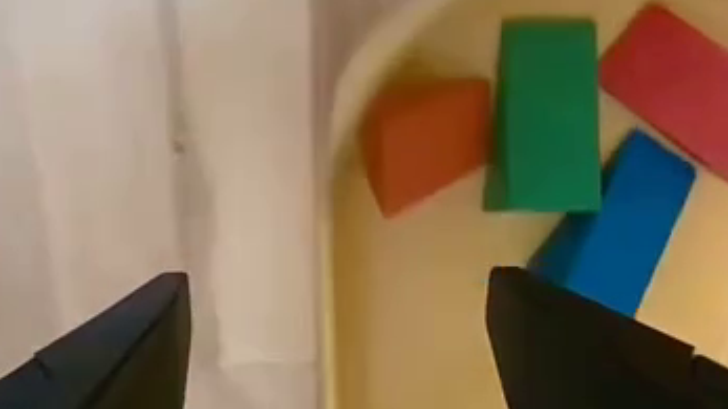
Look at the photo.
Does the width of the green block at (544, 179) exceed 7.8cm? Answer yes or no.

No.

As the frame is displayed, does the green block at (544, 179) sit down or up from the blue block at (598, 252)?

Up.

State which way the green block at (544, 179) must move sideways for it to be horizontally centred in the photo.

Left.

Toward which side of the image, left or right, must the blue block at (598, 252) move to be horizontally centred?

Left.

